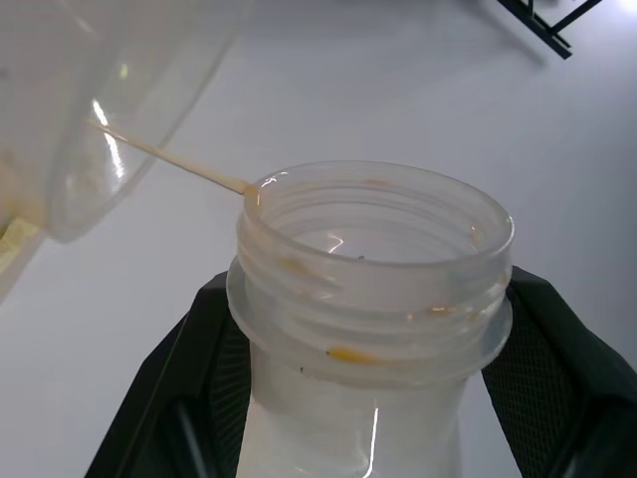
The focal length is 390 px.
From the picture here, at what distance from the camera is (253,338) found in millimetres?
66

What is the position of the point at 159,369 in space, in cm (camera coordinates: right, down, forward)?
(-2.4, 2.1, 6.2)

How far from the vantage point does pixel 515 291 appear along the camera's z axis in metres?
0.074

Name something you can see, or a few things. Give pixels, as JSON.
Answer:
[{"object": "thin orange stream", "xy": [169, 159]}]

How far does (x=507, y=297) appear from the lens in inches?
2.96

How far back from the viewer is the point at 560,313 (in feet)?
0.225

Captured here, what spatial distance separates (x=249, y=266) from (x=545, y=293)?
5.5 cm

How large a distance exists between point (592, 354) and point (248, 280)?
0.057 metres

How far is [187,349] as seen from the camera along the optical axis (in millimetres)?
63

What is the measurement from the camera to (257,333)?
0.066 metres

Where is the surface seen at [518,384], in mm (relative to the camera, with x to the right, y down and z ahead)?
(38, 27, 72)

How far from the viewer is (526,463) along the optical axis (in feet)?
0.221

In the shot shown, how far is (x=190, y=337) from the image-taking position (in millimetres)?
65
